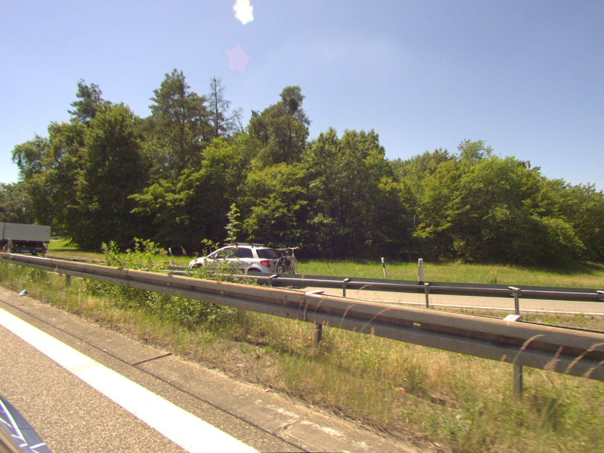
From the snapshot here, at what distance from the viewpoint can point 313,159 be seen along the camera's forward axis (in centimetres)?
3373

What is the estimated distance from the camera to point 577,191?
38.3 m

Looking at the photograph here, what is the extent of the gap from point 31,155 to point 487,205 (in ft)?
155

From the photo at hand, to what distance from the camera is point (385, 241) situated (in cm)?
3327

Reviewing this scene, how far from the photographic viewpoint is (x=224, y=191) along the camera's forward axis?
38.6 m

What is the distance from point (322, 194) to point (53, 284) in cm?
3277

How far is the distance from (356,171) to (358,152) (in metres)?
1.81

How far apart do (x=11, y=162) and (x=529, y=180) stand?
179 ft

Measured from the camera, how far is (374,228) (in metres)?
35.0

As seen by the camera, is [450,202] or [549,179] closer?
[450,202]

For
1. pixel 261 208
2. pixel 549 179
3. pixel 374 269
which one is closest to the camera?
pixel 374 269

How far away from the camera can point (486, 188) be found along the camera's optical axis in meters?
34.4

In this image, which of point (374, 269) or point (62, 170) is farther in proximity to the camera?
point (62, 170)

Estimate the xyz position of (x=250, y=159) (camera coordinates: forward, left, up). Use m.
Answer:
(41.59, 5.63, 7.17)

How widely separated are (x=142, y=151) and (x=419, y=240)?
29.4m

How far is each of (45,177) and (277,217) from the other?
2576 centimetres

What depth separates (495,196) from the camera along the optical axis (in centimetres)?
3467

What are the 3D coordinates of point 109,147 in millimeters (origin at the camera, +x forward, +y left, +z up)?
(36870, 18714, 7506)

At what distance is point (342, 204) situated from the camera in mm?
35329

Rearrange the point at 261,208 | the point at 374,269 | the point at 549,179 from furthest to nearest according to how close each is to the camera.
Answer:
the point at 549,179 > the point at 261,208 > the point at 374,269

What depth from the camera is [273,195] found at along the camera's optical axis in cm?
3345

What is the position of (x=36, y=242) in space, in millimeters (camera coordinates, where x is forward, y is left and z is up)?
(23897, 16724, -951)

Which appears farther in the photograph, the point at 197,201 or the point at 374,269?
the point at 197,201
